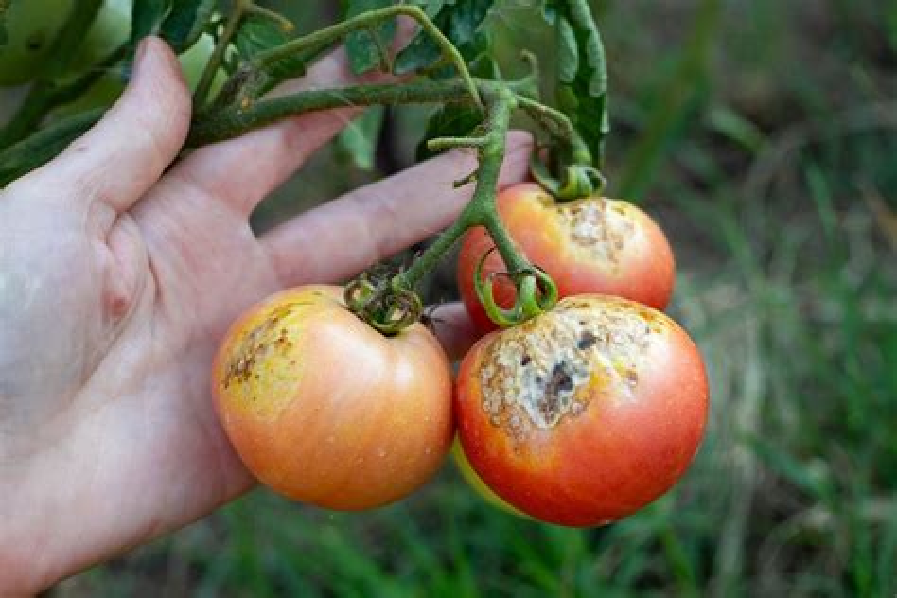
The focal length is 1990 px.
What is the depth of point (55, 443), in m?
0.61
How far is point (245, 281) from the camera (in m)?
0.67
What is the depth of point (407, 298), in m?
0.57
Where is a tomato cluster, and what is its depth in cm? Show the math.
Position in the image: (508, 396)
Edge pixels: (220, 415), (697, 351)
Apparent size = √((697 − 220)² + (415 − 351)²) = 481 px
Physical size ≈ 13.4 cm
Depth = focal length × physical size ÷ apparent size = 1990 × 13.4 ÷ 481 = 55.4 cm
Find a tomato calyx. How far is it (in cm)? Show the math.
Position in the image: (525, 294)
Edge pixels: (474, 286), (557, 298)
Apparent size = √((557 − 474)² + (298 − 286)²) = 84 px
Physical size ≈ 2.4 cm
Depth = focal length × physical size ÷ apparent size = 1990 × 2.4 ÷ 84 = 56.9 cm
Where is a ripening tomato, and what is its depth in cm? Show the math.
Position in the image: (583, 409)
Edge pixels: (460, 439), (706, 379)
Apparent size = √((706 − 460)² + (439 − 379)²) = 253 px
Physical size ≈ 7.0 cm
Depth = focal length × physical size ÷ apparent size = 1990 × 7.0 ÷ 253 = 55.1 cm
